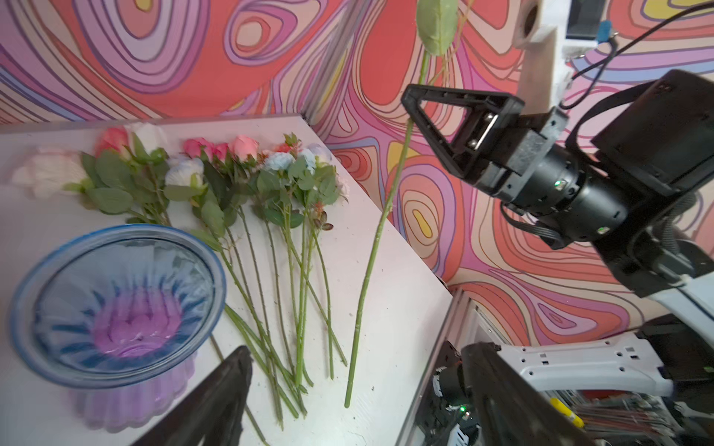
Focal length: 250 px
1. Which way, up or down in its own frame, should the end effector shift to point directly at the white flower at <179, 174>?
Down
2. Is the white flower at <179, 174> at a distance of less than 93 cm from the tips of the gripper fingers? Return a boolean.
True
